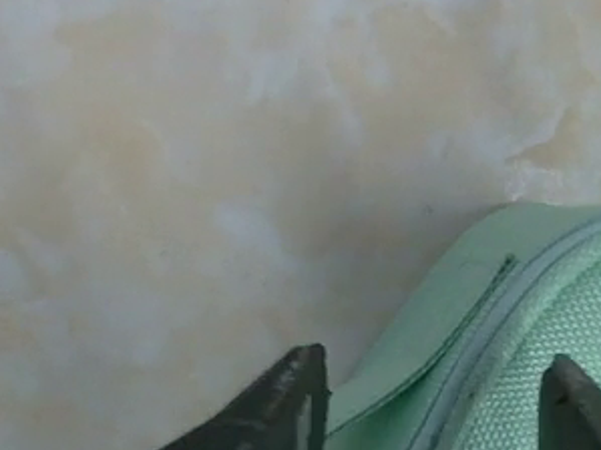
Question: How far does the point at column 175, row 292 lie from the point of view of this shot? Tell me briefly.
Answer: About 24.4 centimetres from the camera.

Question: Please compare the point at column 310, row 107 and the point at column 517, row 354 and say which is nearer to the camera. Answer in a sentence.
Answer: The point at column 517, row 354 is nearer the lens.

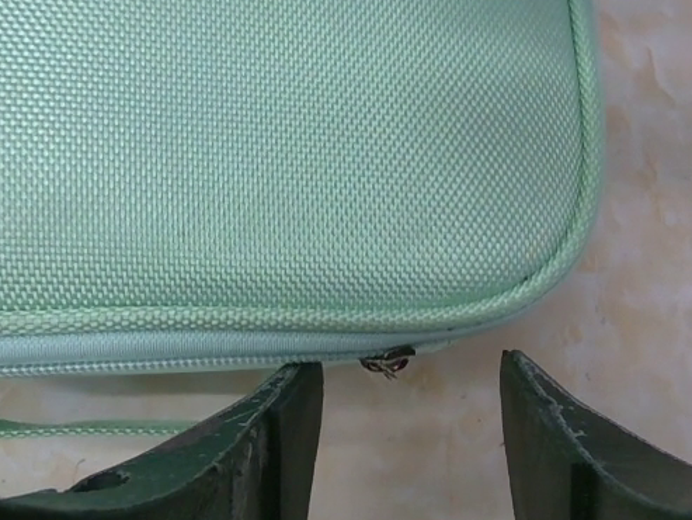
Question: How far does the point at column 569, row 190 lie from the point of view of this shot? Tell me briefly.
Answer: About 13.2 centimetres from the camera.

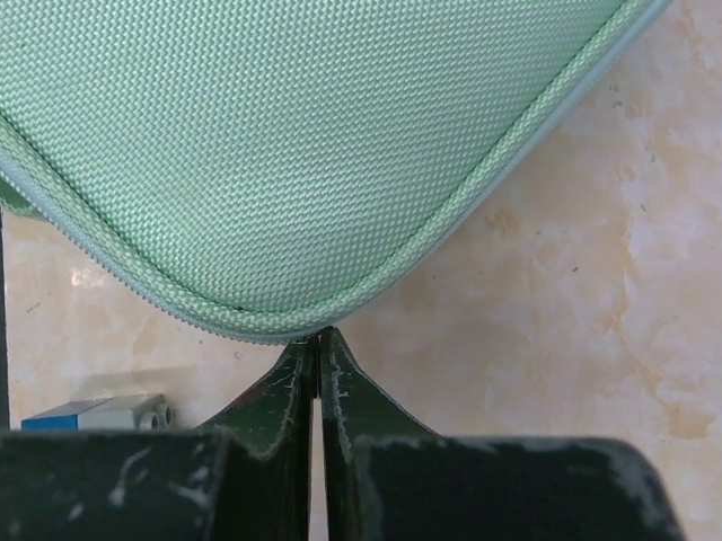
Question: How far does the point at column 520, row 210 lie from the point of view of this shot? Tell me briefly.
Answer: About 21.0 centimetres from the camera.

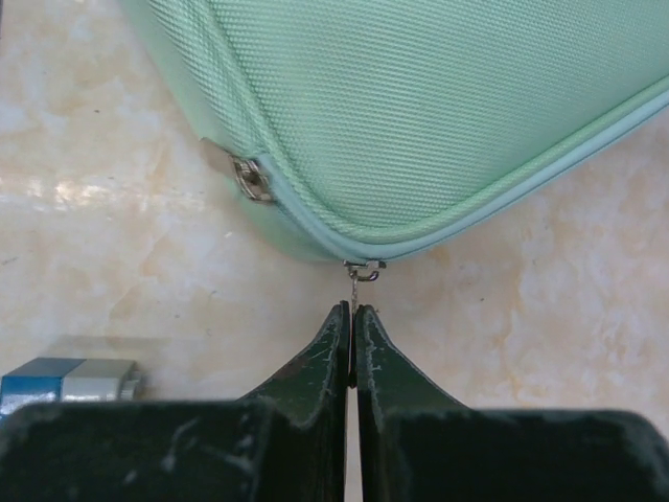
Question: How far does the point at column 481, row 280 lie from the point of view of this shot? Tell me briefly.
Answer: About 24.8 centimetres from the camera.

